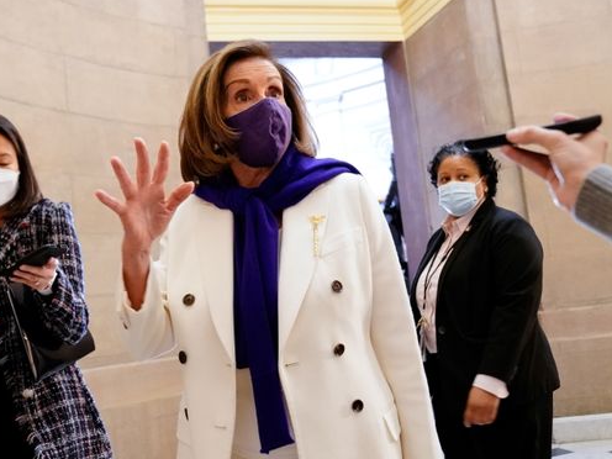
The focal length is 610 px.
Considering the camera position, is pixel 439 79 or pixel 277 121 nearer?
pixel 277 121

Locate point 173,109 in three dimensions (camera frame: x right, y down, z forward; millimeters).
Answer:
(-1120, -1013, 5144)

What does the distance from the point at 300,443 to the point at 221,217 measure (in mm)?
622

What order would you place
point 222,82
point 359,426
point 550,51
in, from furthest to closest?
1. point 550,51
2. point 222,82
3. point 359,426

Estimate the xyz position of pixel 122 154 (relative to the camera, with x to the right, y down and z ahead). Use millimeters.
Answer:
(-1443, -586, 4793)

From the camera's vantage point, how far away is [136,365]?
4429mm

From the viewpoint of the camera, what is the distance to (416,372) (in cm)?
155

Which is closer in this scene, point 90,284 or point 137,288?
point 137,288

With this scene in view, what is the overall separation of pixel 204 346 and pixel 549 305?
4983 mm

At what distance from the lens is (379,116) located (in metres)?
15.7

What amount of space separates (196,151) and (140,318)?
0.49m

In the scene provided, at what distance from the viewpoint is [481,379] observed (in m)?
2.34

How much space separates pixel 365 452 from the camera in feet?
4.74

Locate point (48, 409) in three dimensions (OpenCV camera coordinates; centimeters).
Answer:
(-86, 60, 201)

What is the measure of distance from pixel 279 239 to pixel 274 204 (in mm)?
98

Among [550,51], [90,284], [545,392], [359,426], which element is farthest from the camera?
[550,51]

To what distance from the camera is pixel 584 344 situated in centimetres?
558

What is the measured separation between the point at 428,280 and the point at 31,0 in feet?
11.7

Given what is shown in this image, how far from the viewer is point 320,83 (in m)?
14.9

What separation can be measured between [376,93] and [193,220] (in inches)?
557

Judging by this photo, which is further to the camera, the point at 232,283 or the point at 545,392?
the point at 545,392

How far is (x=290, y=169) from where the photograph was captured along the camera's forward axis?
1.69m

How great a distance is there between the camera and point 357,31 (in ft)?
24.7
